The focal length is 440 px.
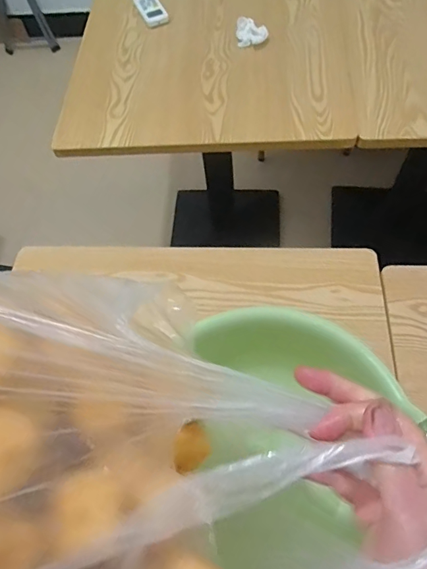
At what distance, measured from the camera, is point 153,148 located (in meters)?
0.878

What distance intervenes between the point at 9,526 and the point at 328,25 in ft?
3.708

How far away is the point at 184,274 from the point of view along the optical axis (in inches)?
28.06

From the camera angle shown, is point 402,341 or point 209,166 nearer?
point 402,341

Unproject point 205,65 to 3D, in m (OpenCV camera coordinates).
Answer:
(-0.018, -0.477, 0.961)

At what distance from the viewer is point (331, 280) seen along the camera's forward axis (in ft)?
2.258

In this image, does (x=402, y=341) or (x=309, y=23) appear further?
(x=309, y=23)

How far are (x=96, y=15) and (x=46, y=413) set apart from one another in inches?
45.43

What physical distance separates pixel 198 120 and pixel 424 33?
560 mm

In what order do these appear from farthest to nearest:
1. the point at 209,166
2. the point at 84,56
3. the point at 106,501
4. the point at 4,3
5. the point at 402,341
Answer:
the point at 4,3
the point at 209,166
the point at 84,56
the point at 402,341
the point at 106,501

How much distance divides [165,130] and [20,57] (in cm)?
186.4

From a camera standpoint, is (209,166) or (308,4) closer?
(308,4)

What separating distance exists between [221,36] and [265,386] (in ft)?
3.216

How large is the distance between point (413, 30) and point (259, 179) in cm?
92.4

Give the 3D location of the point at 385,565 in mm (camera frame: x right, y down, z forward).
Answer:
(79, 128, 201)

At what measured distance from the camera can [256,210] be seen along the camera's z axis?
1645 millimetres

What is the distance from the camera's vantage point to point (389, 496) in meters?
0.209

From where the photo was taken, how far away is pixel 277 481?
217 millimetres

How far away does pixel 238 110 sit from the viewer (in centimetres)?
88.7

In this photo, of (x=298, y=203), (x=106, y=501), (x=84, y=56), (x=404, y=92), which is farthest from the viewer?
(x=298, y=203)

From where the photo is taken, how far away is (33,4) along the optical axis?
84.80 inches

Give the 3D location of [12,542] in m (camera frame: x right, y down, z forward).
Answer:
(-0.088, 0.113, 0.194)

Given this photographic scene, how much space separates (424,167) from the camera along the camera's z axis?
4.276 ft
